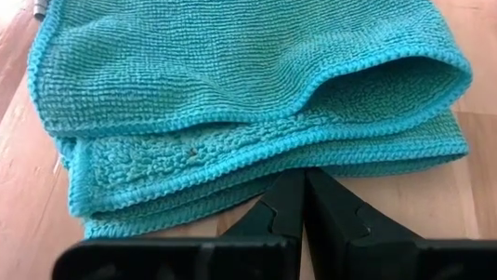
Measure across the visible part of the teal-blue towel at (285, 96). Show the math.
Real size ≈ 12.9 cm
Edge pixels: (32, 96), (459, 96)
Apparent size = 459 - 32 = 427 px
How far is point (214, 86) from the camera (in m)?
0.102
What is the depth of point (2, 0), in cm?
14.0
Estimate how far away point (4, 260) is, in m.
0.096
